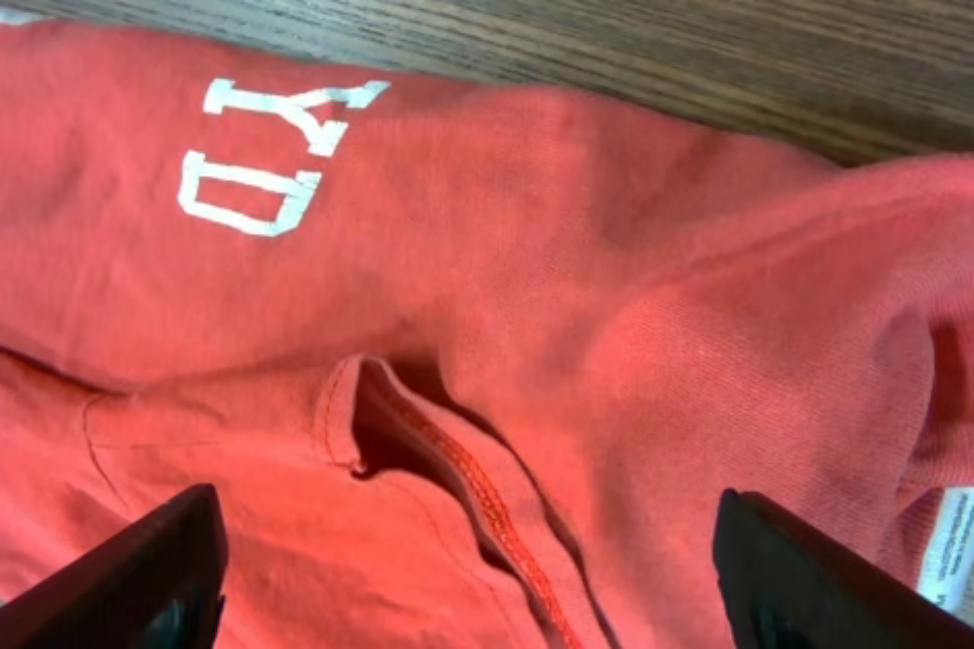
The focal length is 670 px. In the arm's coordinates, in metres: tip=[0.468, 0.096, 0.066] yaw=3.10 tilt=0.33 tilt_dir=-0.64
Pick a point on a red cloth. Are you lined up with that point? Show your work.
Red cloth: at (589, 314)
Where the gripper would land: (552, 379)
Error right in the picture ≈ 0.006 m
Error up in the picture ≈ 0.015 m
Picture right, in the arm's axes = (cos(yaw), sin(yaw)) = (cos(3.10), sin(3.10)) = (-0.999, 0.042)
Picture up, in the arm's axes = (-sin(yaw), cos(yaw)) = (-0.042, -0.999)
Move = error right × picture right + error up × picture up = 0.006 × (-0.999, 0.042) + 0.015 × (-0.042, -0.999) = (-0.007, -0.015) m
Goal = tip + move = (0.468, 0.096) + (-0.007, -0.015) = (0.461, 0.081) m
Distance to move = √((-0.007)² + (-0.015)²) = 0.017 m
Lined up (within 0.02 m)? 0.017 < 0.02, so yes
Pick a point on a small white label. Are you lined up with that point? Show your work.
Small white label: at (968, 502)
Where the gripper would land: (552, 379)
Error right in the picture ≈ 0.088 m
Error up in the picture ≈ -0.025 m
Picture right, in the arm's axes = (cos(yaw), sin(yaw)) = (cos(3.10), sin(3.10)) = (-0.999, 0.042)
Picture up, in the arm's axes = (-sin(yaw), cos(yaw)) = (-0.042, -0.999)
Move = error right × picture right + error up × picture up = 0.088 × (-0.999, 0.042) + (-0.025) × (-0.042, -0.999) = (-0.087, 0.029) m
Goal = tip + move = (0.468, 0.096) + (-0.087, 0.029) = (0.381, 0.125) m
Distance to move = √((-0.087)² + 0.029²) = 0.092 m
Lined up (within 0.02 m)? 0.092 ≥ 0.02, so no
